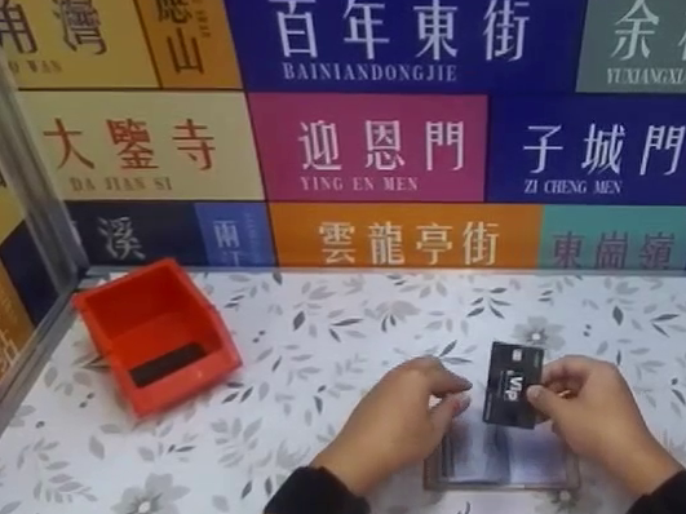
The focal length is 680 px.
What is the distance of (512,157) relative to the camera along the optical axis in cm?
90.0

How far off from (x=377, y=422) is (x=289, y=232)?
18.38 inches

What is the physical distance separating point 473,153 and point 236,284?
380mm

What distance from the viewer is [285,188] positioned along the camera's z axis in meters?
0.984

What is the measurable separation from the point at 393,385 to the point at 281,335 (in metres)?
0.307

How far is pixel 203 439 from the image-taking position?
0.796m

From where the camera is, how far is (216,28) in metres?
0.841

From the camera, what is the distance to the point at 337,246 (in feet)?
3.355

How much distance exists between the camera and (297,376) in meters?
0.852

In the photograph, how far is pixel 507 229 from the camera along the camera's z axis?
0.971m

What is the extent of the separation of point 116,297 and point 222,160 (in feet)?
0.740

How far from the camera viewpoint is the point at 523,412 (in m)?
0.676

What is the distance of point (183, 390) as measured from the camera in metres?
0.817

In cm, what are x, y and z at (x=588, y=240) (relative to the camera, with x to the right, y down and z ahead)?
(36.0, -2.4, 96.0)

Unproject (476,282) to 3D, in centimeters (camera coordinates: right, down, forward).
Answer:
(18.9, 3.6, 94.8)

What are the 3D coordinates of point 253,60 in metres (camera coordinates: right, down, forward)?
(-0.106, -0.240, 0.863)

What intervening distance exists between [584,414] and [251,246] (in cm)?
59.6
